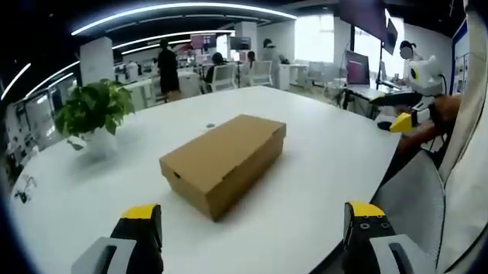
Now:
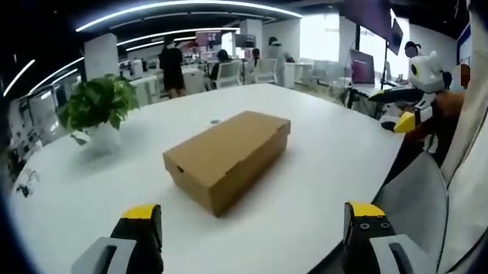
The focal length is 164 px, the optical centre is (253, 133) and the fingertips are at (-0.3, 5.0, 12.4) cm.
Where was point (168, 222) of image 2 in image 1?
[167, 226]
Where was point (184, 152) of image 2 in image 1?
[180, 157]
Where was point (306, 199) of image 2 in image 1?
[303, 201]
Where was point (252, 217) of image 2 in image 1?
[251, 221]
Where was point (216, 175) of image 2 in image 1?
[213, 180]
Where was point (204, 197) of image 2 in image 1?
[202, 203]
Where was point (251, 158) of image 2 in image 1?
[247, 162]
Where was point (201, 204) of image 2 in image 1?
[199, 209]
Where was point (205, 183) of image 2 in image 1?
[202, 189]
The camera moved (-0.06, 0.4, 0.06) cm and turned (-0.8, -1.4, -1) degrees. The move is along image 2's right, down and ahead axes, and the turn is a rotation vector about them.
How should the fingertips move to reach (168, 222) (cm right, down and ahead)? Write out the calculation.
Match in image 1: (167, 226)
Lens distortion: too large to triangulate
Depth: about 25.5 cm
Right of the camera: about -16.7 cm
Down from the camera: about 17.5 cm
Offset = (right, down, depth) - fingertips = (-16.7, 17.5, 25.5) - (-0.3, 5.0, 12.4) = (-16.4, 12.5, 13.1) cm
Would closing now pinch that exact spot? no
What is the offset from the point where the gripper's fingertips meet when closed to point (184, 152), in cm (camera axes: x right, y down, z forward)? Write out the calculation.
Match in image 1: (180, 157)
Lens distortion: small
Corrected for the turn = (180, 157) rotated by (0.8, 1.4, 1) degrees = (185, 153)
Parallax in x = 185 - 184 = 1 px, too small to triangulate
Depth: about 31.4 cm
Right of the camera: about -14.1 cm
Down from the camera: about 4.0 cm
Offset = (right, down, depth) - fingertips = (-14.1, 4.0, 31.4) - (-0.3, 5.0, 12.4) = (-13.8, -1.0, 19.0) cm
Would closing now pinch that exact spot? no
